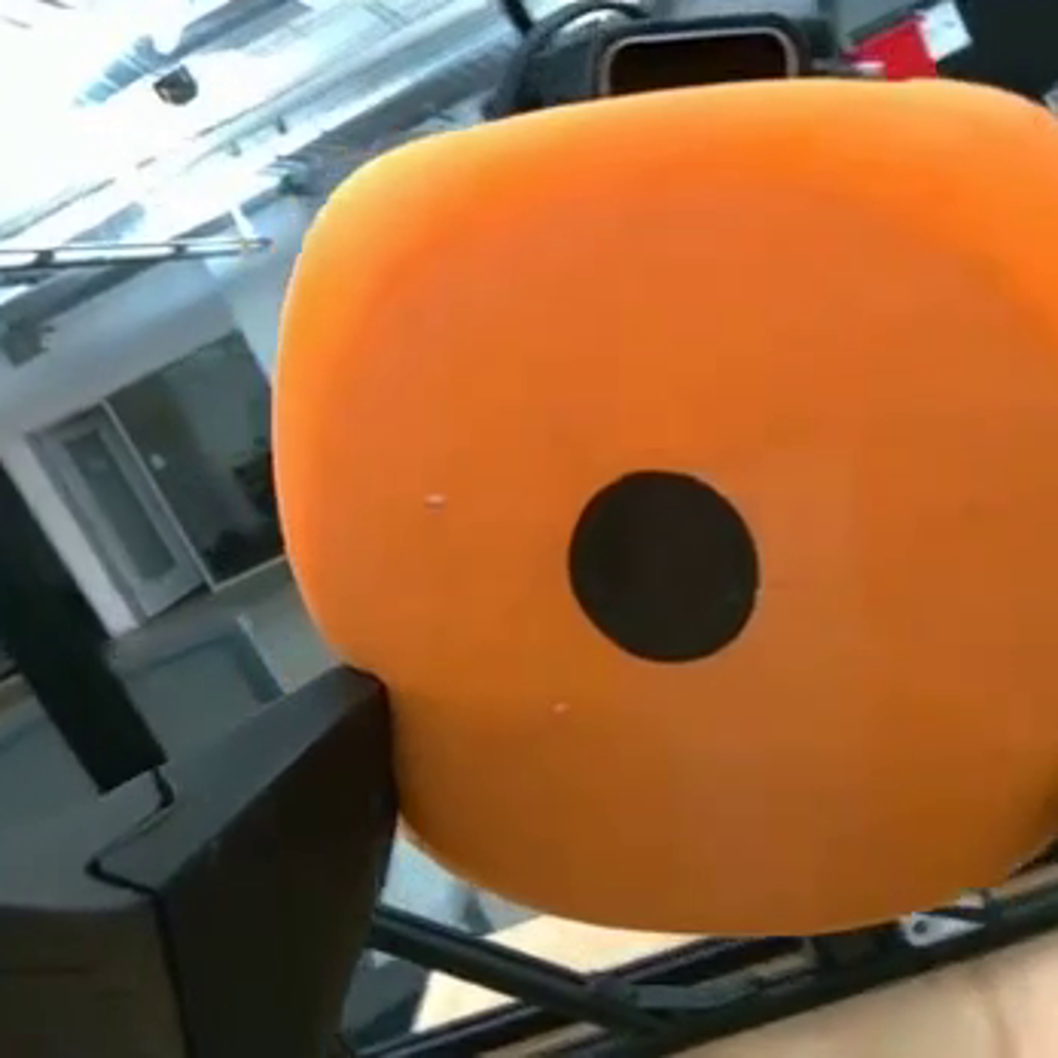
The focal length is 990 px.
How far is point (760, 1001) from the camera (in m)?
0.616
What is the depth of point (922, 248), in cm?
7.7
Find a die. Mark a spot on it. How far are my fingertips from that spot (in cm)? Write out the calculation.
Where the fingertips would meet: pixel (719, 684), depth ≈ 10.9 cm
Die: pixel (693, 419), depth ≈ 8.2 cm
Ahead = object depth − fingertip depth = 8.2 − 10.9 = -2.7 cm
Right of the fingertips ≈ -0.5 cm
Down from the fingertips ≈ -2.7 cm
Straight-line distance = √(ahead² + right² + down²) = √((-2.7)² + (-0.5)² + (-2.7)²) = 3.9 cm
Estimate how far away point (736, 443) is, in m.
0.082
